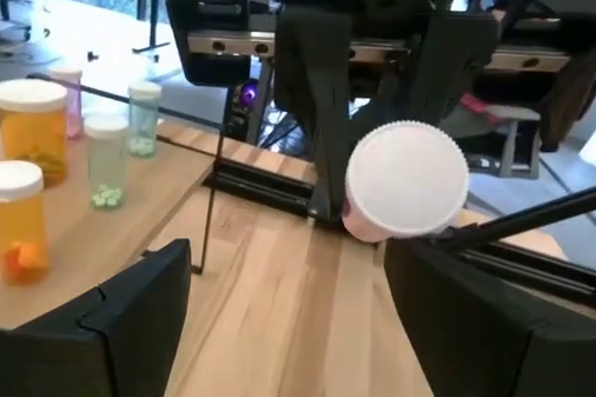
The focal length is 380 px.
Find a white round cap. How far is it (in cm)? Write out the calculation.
Position in the image: (408, 171)
Endpoints: (407, 121), (407, 236)
Apparent size = 236 - 121 = 115 px
Real size: about 2.9 cm
Depth = focal length * real size / apparent size = 380 * 2.9 / 115 = 9.6 cm
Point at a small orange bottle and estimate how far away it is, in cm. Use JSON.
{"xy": [10, 179], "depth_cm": 17.2}
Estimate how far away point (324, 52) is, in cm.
15.3
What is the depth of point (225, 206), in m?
0.558
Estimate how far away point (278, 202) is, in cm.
57.5
